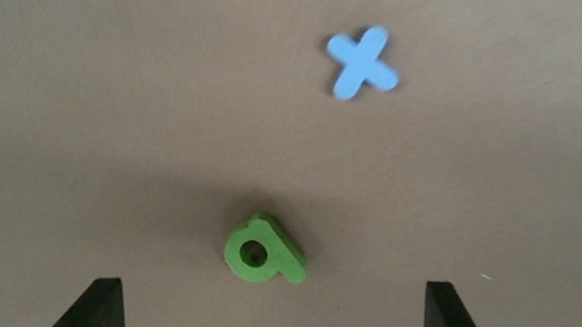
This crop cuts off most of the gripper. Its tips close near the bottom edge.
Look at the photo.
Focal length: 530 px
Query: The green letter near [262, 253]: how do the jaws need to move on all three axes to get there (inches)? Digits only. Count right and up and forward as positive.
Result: (-0.3, +0.0, +1.9)
